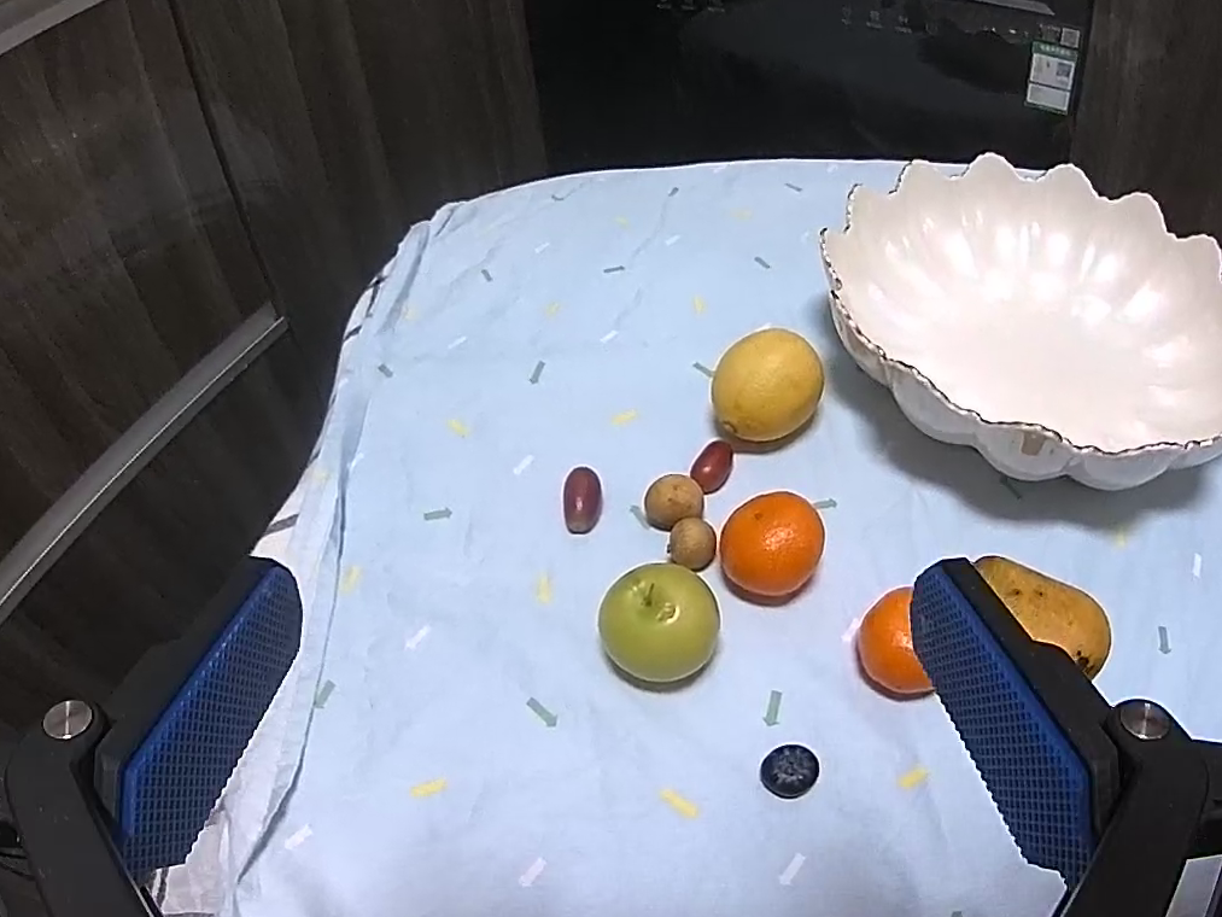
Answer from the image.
the lemon at x=765, y=389 how wide 57 millimeters.
The green apple at x=658, y=613 width? 47 millimeters.
Estimate the true distance between the cloth at x=509, y=869 and the lemon at x=765, y=389. 246 millimeters.
what depth is the lemon at x=765, y=389 at 357 millimeters.
